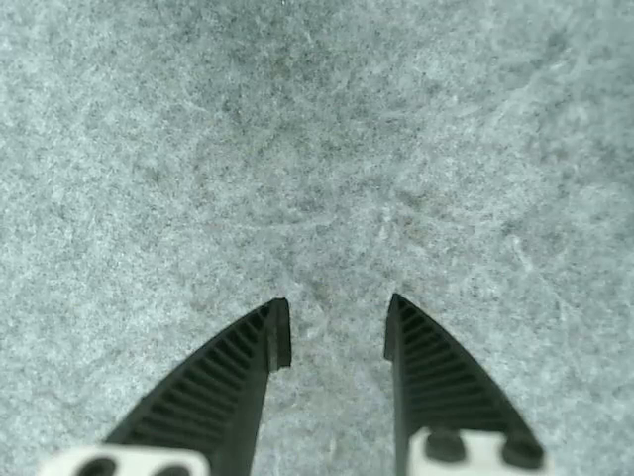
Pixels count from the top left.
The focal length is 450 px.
Measured from the camera, pixel column 122, row 52 is 16.5 cm away.
Pixel column 331, row 431 lies at roughly 19.5 cm from the camera.
A string stretched from pixel column 122, row 52 to pixel column 314, row 113 would measure 7.4 cm.
Measured in 3D, the distance from pixel column 487, row 225 to pixel column 114, row 267 is 15.0 cm.
Seen from the camera, pixel column 314, row 113 lies at a depth of 16.7 cm.
